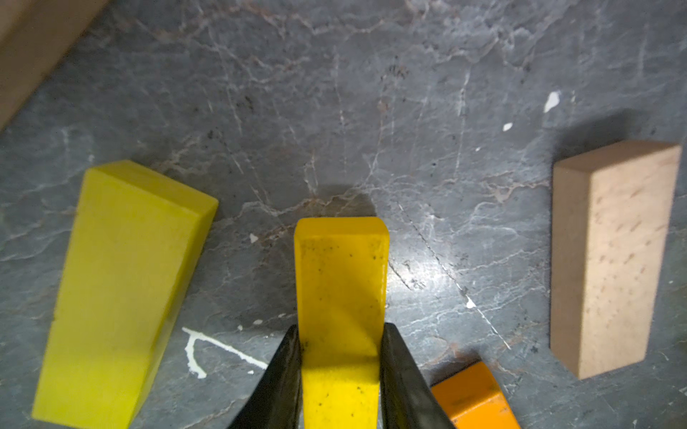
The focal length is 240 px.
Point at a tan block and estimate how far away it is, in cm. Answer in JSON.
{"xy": [613, 256], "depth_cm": 8.3}
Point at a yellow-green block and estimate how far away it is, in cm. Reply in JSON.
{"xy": [122, 293], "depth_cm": 7.3}
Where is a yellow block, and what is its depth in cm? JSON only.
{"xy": [340, 275], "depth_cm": 7.0}
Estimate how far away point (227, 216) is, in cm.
8.1
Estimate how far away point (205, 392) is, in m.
0.103
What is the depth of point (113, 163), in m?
0.068
